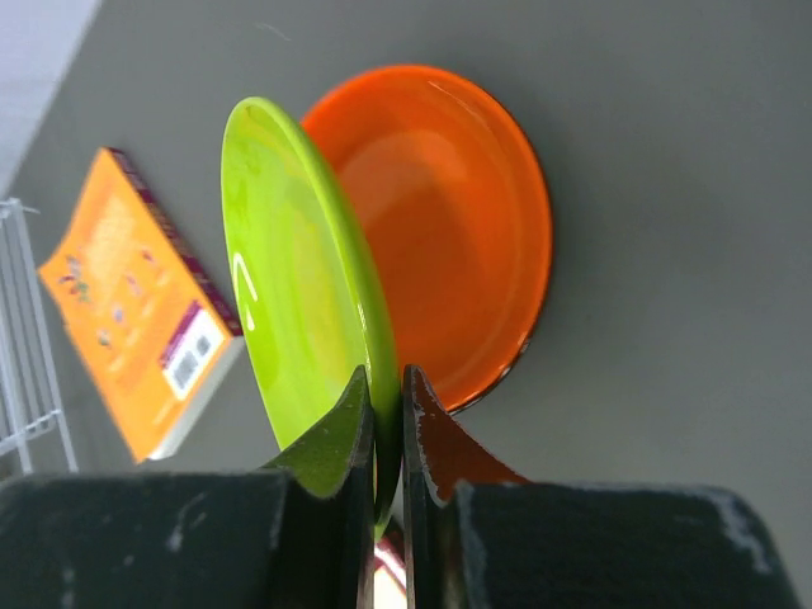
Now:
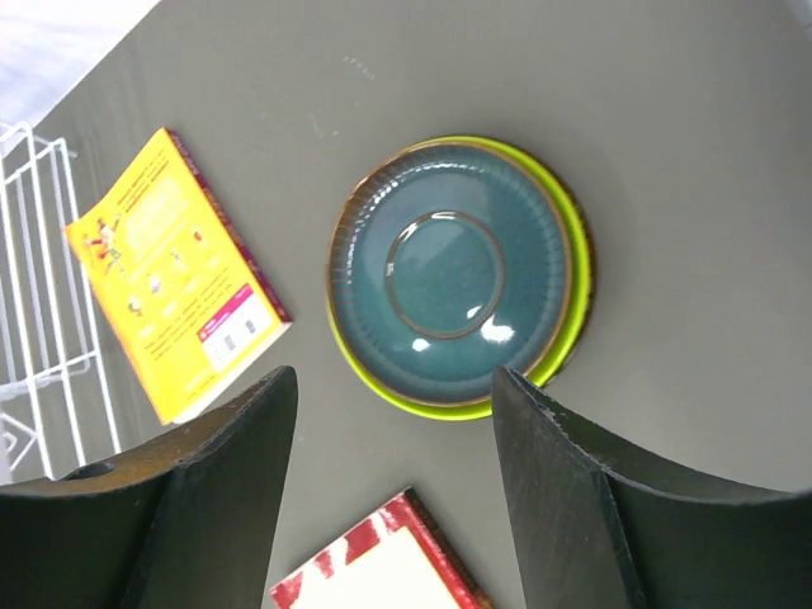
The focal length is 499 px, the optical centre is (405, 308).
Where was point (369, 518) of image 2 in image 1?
hidden
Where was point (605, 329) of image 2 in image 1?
[587, 290]
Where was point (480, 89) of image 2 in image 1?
[398, 20]
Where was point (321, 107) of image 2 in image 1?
[244, 88]
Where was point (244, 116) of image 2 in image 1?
[177, 117]
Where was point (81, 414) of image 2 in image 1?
[84, 457]
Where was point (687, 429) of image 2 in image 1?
[718, 415]
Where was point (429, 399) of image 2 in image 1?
hidden
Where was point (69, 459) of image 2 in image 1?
hidden
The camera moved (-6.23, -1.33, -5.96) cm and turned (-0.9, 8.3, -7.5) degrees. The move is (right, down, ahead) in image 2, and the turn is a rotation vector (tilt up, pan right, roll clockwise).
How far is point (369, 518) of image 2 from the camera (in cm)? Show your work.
Match in image 1: hidden, so can't triangulate
Depth ≈ 30.7 cm
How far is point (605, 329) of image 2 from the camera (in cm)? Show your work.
Match in image 1: (587, 290)
Lens distortion: small
Corrected for the turn = (587, 290) rotated by (0.9, -8.3, 7.5) degrees = (510, 301)
Parallax in x = 510 - 605 = -95 px
Pixels from centre = 510 - 405 = 105 px
Depth = (focal length × move right - pixels from centre × move ahead) / parallax = (499 × (-6.23) - 105 × (-5.96)) / (-95) = (-3108.77 - (-625.8)) / (-95) = -2482.97 / (-95) = 26.1 cm
